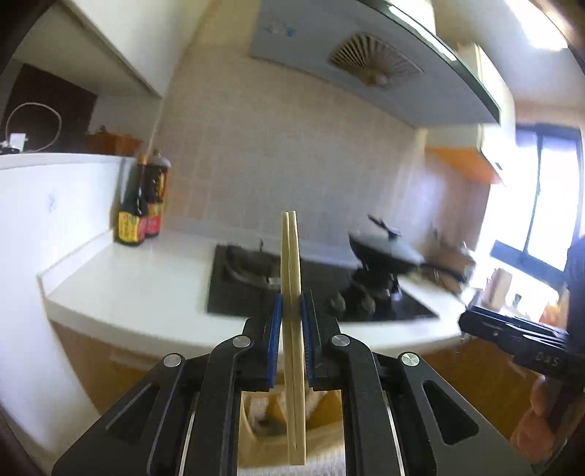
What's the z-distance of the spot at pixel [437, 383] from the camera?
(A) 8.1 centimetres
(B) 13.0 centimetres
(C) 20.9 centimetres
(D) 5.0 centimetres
(D)
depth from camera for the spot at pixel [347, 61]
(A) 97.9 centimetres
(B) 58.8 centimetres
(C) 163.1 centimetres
(B)
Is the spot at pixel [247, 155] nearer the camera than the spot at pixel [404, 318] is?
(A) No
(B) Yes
(A)
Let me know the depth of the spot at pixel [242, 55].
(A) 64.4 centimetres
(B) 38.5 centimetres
(A)
